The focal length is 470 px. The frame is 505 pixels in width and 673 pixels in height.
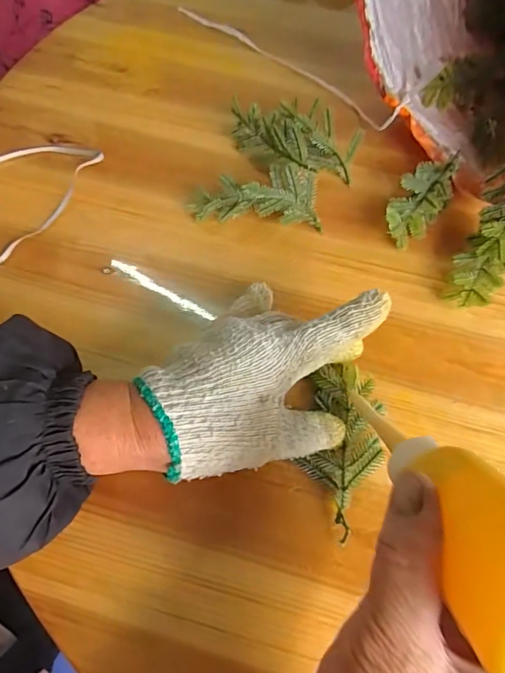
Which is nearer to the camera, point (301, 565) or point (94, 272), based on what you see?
point (301, 565)

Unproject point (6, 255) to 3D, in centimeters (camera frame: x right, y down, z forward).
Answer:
(-20.8, -6.8, 39.5)

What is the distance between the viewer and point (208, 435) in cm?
25.6

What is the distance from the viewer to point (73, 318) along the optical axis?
14.46 inches

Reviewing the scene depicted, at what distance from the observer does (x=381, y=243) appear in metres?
0.426

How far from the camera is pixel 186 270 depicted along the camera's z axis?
40.3cm

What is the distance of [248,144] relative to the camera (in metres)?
0.482

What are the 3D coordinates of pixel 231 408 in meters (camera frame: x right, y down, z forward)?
(-0.012, 0.040, 0.263)

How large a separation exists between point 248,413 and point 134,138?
35.9cm

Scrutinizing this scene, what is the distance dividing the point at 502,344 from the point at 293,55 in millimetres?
457

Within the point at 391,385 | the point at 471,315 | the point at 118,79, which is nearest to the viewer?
the point at 391,385

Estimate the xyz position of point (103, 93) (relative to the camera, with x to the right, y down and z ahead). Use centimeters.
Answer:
(-17.0, -27.8, 53.4)

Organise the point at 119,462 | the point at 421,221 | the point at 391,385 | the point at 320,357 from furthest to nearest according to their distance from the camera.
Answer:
the point at 421,221
the point at 391,385
the point at 320,357
the point at 119,462

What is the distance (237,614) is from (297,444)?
102 mm

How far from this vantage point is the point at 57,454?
249 mm

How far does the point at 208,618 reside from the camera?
268mm

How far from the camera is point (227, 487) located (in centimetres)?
30.5

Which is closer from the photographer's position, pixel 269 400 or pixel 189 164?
pixel 269 400

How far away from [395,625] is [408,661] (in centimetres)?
1.1

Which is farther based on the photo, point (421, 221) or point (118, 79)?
point (118, 79)

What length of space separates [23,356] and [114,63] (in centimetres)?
45.4

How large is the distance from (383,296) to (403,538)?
0.571ft

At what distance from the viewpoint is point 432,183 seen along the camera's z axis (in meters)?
0.440
